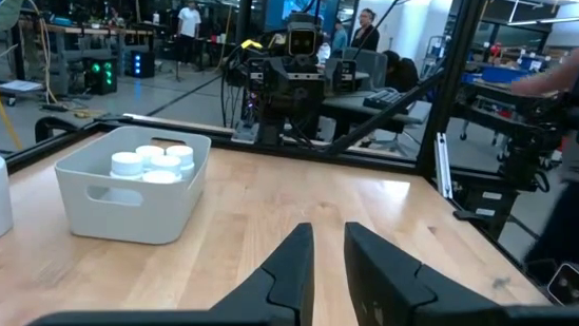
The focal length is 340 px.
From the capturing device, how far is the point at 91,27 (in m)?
3.817

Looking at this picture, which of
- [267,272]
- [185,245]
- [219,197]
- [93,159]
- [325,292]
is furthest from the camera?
[219,197]

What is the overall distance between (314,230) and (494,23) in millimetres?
4372

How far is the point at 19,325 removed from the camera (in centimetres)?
26.0

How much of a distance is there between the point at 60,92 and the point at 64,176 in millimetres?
3967

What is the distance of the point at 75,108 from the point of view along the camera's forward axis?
3.366 meters

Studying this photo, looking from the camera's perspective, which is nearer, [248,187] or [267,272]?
[267,272]

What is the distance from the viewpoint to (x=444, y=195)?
0.673m

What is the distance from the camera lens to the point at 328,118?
4.021ft

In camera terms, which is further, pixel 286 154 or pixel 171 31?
pixel 171 31

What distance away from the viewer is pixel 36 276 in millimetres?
311

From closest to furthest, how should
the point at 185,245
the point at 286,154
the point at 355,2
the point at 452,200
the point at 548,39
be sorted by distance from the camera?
the point at 185,245 → the point at 452,200 → the point at 286,154 → the point at 355,2 → the point at 548,39

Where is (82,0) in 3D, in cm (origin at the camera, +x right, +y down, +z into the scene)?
(-221.8, -174.3, 372.0)

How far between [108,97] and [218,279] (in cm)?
392.6

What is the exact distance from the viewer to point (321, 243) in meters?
0.441

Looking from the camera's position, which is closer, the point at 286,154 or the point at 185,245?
the point at 185,245

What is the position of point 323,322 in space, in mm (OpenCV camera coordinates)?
(31, 147, 309)

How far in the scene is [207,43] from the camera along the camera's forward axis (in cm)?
448.9

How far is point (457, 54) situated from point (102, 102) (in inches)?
141.95

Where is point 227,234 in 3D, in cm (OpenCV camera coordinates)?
(-7.8, 9.0, 42.7)

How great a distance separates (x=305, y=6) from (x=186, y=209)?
117.5 centimetres

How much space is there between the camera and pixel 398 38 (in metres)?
3.389

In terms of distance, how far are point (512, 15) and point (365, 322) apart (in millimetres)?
4727
